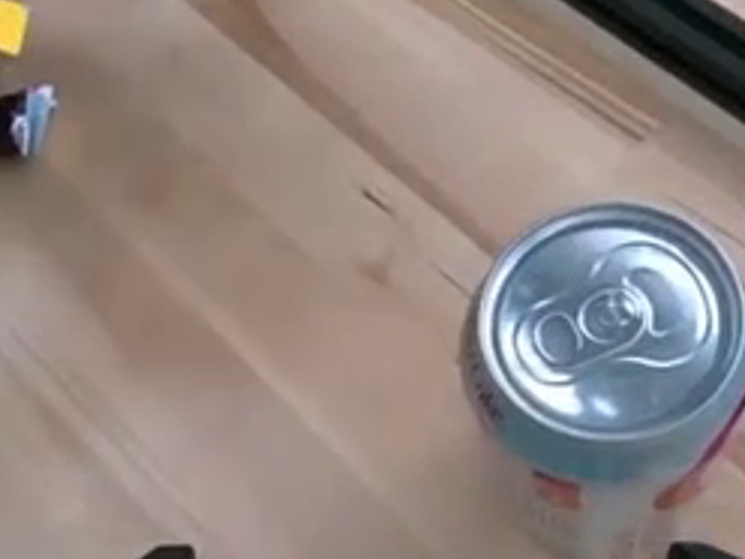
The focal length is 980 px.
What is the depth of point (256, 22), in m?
0.402
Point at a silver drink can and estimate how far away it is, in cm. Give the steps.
Location: (611, 341)
Edge pixels: (473, 304), (727, 440)
Apparent span = √((727 − 473)² + (440 − 304)²) = 288 px
Real span ≈ 5.9 cm
Distance from the camera = focal length × real span / apparent span = 980 × 5.9 / 288 = 20.1 cm
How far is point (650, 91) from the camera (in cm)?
35.4
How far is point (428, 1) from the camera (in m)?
0.387
